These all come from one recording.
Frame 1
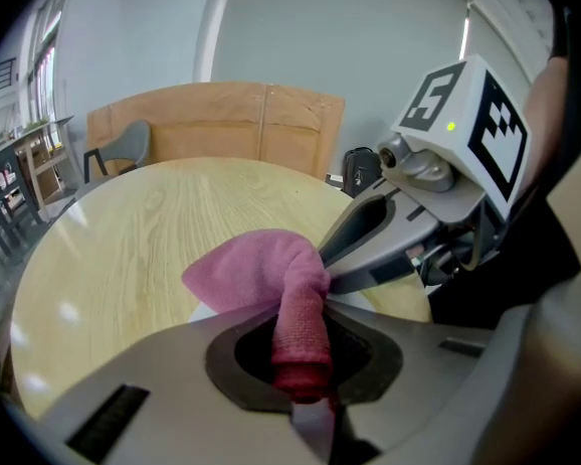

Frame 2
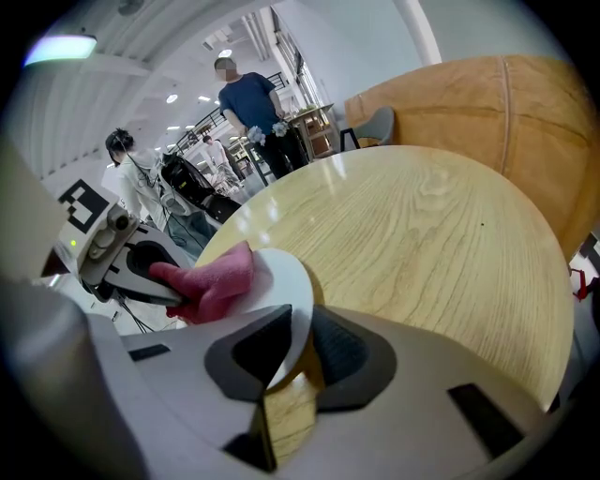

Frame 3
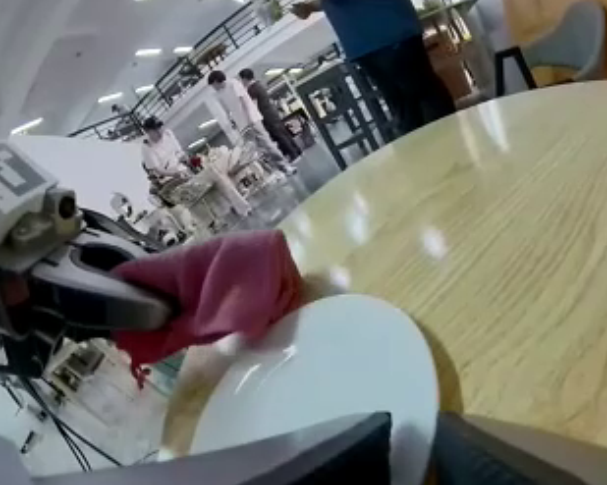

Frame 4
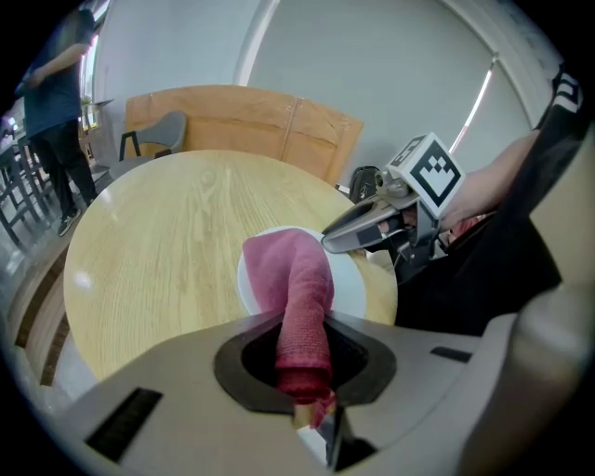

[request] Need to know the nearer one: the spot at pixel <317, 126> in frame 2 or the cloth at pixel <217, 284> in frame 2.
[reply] the cloth at pixel <217, 284> in frame 2
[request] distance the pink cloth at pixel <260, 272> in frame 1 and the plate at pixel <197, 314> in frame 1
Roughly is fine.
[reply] approximately 2 inches
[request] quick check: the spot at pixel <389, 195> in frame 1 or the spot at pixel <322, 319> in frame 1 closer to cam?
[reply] the spot at pixel <322, 319> in frame 1
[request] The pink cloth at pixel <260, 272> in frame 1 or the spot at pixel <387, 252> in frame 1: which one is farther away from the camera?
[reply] the pink cloth at pixel <260, 272> in frame 1
